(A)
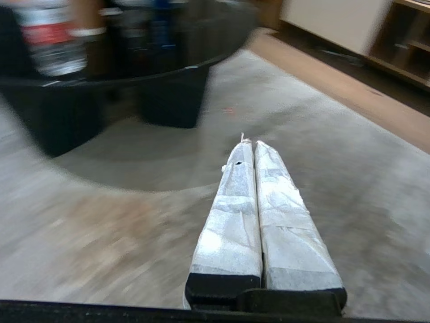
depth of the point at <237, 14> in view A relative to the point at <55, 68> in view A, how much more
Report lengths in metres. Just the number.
0.341
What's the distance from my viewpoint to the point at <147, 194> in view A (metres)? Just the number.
0.899
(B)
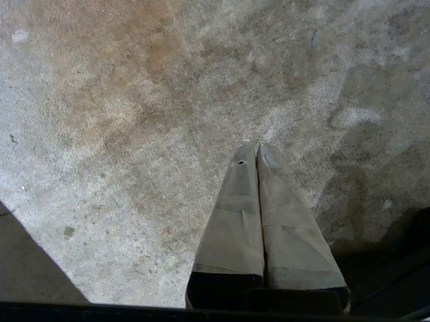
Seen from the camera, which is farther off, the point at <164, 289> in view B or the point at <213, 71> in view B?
point at <164, 289> in view B
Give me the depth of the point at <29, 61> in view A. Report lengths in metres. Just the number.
0.573
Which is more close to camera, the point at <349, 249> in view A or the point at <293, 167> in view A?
point at <349, 249> in view A
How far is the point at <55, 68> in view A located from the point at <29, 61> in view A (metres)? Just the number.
0.074
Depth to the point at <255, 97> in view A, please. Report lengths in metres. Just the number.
1.338
